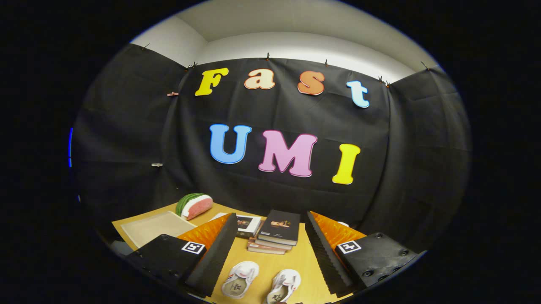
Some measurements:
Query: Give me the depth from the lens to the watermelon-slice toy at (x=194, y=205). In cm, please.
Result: 63.1 cm
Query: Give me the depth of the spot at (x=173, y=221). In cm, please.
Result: 36.3 cm
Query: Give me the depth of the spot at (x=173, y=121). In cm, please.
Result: 96.0 cm
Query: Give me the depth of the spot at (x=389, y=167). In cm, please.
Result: 73.1 cm
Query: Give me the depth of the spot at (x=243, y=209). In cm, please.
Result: 95.1 cm
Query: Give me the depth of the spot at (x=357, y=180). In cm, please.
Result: 82.4 cm
